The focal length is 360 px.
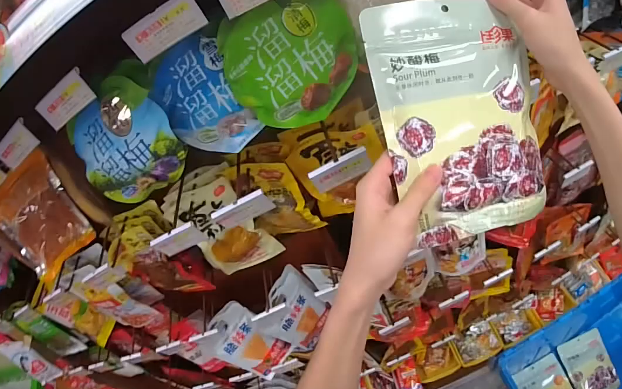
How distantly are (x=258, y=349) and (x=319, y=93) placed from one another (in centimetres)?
66.3

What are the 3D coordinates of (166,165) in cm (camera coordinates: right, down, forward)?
(-19.1, -3.5, 44.4)

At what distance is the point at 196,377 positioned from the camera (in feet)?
3.517

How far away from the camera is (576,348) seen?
0.849 m

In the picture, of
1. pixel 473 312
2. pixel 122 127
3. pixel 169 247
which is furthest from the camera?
pixel 473 312

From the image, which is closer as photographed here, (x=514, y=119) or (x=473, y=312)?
(x=514, y=119)

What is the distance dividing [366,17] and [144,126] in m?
0.287

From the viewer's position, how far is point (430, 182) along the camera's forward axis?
30.2 centimetres

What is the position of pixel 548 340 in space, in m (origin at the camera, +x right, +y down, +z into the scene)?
(0.705, 0.473, 0.865)

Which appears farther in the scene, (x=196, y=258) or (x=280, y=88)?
(x=196, y=258)

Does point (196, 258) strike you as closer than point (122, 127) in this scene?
No

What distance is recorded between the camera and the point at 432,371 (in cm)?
122.7

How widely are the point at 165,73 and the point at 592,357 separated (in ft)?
4.322

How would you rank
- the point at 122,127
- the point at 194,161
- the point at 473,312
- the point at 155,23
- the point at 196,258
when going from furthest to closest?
the point at 473,312 → the point at 196,258 → the point at 194,161 → the point at 122,127 → the point at 155,23

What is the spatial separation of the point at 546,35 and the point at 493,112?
0.093 metres

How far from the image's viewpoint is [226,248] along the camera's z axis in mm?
670

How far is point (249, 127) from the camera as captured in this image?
46.5cm

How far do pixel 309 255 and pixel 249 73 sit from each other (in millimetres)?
454

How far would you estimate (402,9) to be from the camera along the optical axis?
30.3 centimetres

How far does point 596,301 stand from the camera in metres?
0.733

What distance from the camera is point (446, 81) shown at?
0.988 ft

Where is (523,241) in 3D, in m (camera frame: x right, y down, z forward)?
(0.504, 0.119, 0.749)

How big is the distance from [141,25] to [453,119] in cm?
31.3
